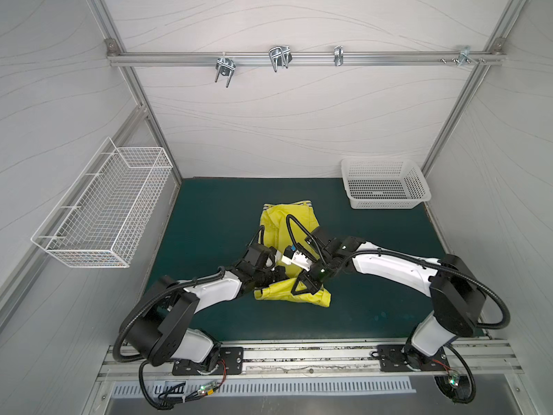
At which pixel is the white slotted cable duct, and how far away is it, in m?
(225, 386), 0.715 m
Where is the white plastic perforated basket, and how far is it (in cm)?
(399, 183), 121.4 cm
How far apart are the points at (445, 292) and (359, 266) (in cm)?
18.9
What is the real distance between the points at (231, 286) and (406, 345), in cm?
48.7
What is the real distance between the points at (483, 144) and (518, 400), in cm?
76.9
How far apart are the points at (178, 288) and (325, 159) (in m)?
0.867
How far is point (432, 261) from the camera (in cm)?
49.4
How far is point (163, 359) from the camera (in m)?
0.435
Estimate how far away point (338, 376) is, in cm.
73.0
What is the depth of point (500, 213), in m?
0.803
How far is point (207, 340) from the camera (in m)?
0.629
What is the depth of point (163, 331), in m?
0.432
